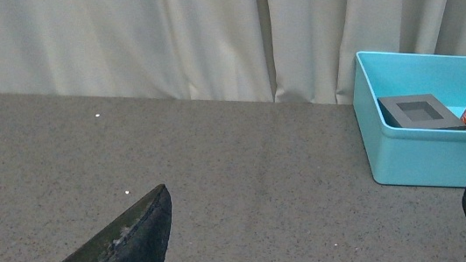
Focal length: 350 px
[INFO] the light-blue plastic bin near (427, 158) distance from lens: 17.8 inches
[INFO] the light-blue plastic bin near (427, 158) sideways correction: right: 7.1 inches
